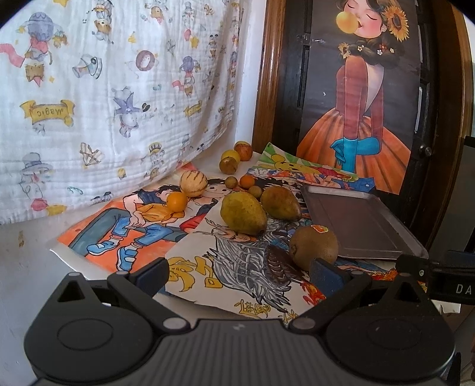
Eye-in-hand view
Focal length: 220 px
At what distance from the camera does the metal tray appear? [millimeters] 357 millimeters.
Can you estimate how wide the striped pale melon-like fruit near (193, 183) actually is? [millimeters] 51 millimeters.
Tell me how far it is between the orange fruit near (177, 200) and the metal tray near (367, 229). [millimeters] 337 millimeters.
